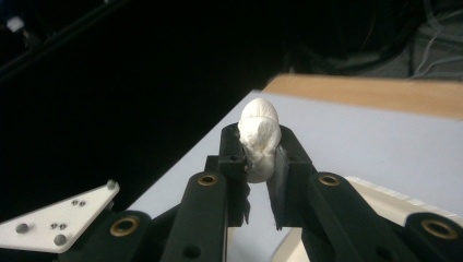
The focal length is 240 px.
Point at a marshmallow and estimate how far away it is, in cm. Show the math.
Position in the image: (259, 131)
Edge pixels: (241, 143), (281, 136)
Apparent size = √((281 - 241)² + (143 - 136)²) = 41 px
Real size ≈ 1.6 cm
Distance from the camera = focal length · real size / apparent size = 240 · 1.6 / 41 = 9.4 cm
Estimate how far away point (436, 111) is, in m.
0.33
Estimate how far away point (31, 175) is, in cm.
91.1
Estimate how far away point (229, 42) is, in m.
1.23
